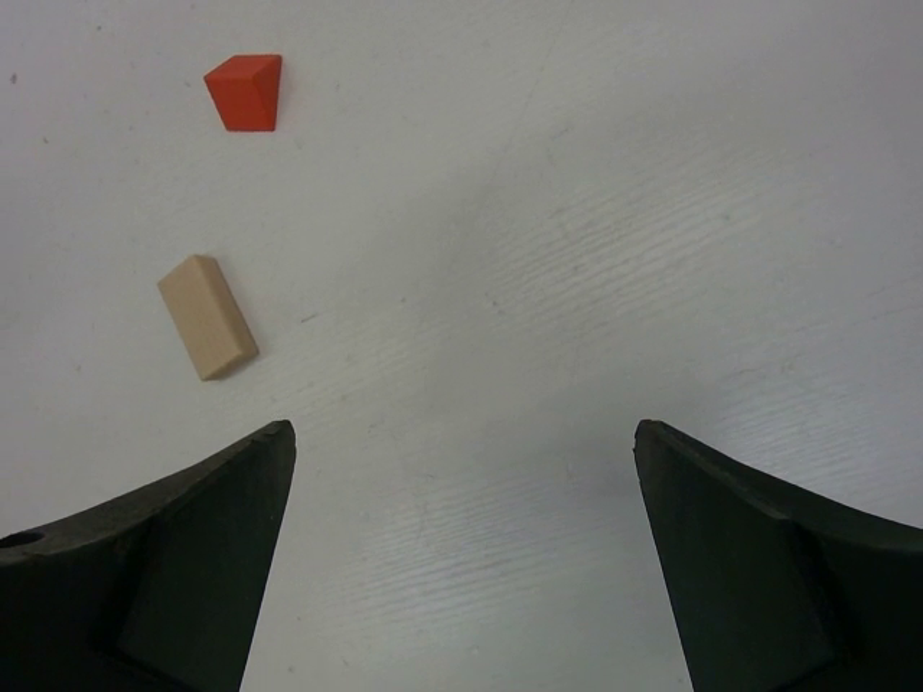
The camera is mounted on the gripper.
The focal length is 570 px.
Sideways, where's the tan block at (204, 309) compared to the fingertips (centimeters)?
13.3 cm to the left
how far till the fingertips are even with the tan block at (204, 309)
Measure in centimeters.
11.6 cm
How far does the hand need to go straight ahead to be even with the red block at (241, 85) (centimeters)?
18.6 cm
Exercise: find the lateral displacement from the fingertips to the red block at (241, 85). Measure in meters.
0.109 m to the left
